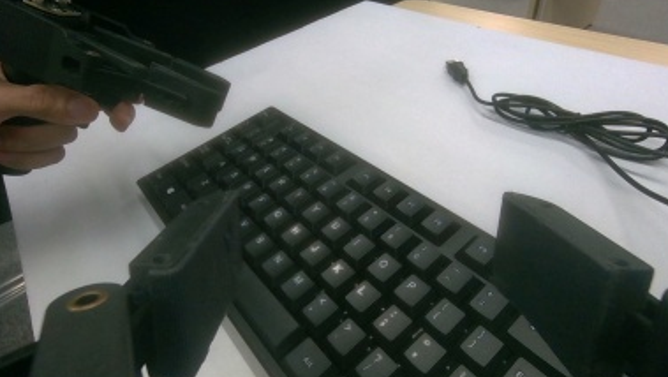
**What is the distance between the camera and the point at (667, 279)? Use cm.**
Approx. 19.1 cm.

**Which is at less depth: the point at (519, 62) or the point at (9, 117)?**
The point at (9, 117).

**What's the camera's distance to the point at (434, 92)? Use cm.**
Approx. 35.4 cm.

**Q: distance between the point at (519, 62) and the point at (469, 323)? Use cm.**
Approx. 30.2 cm.

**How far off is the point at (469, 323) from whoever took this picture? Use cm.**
Approx. 16.8 cm.

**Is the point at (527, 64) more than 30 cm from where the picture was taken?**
Yes.

